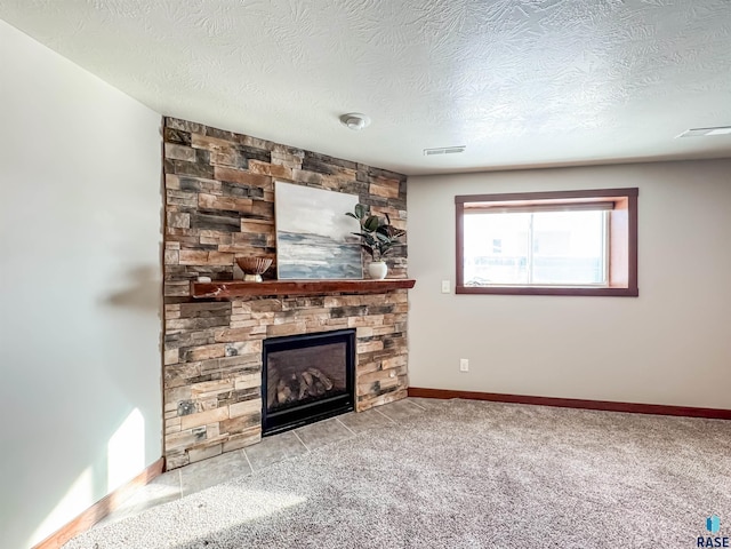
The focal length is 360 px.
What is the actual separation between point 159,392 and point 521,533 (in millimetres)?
2222

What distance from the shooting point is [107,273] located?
2002 mm

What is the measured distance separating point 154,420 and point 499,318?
9.92 feet

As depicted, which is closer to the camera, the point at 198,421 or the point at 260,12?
the point at 260,12

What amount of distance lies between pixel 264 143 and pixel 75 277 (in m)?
1.57

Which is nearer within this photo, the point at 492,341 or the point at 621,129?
the point at 621,129

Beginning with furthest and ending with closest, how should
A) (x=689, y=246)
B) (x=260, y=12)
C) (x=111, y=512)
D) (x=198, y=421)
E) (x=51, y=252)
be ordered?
(x=689, y=246) > (x=198, y=421) > (x=111, y=512) > (x=51, y=252) > (x=260, y=12)

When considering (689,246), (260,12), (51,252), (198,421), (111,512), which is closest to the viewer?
(260,12)

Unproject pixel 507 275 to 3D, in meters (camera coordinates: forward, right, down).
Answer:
(3.76, 1.48, 0.01)

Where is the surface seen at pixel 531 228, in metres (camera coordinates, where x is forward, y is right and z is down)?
(3.69, 1.69, -0.47)

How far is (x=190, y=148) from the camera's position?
8.05 ft

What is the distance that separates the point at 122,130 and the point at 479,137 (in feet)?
7.65

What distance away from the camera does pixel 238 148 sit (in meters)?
2.66

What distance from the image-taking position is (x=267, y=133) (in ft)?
8.70

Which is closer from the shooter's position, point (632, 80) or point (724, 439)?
point (632, 80)

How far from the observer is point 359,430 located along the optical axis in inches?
116

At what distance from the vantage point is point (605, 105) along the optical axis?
7.09 ft

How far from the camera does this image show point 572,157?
3170mm

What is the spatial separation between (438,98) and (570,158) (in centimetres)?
180

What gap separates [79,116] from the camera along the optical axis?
1.82m

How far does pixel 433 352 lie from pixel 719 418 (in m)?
2.53

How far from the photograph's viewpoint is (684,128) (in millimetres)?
2504

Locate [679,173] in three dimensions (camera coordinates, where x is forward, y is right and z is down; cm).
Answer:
(324, 281, -91)
